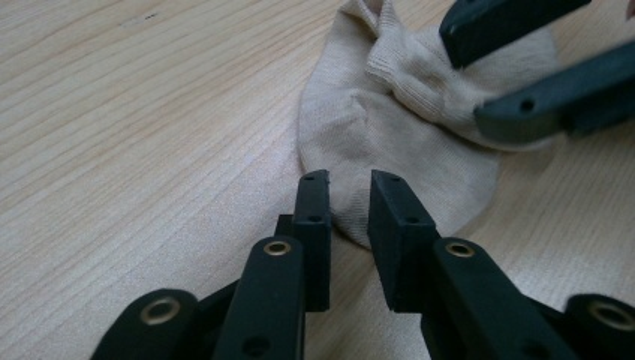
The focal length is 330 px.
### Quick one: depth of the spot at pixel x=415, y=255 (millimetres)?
about 72 millimetres

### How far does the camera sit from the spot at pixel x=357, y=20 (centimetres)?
about 16.2 centimetres

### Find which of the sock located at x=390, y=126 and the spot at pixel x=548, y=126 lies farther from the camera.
the sock located at x=390, y=126

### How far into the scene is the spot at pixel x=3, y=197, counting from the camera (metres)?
about 0.110 metres

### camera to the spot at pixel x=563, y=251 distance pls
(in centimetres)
about 12.6 centimetres

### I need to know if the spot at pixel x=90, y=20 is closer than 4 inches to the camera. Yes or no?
no

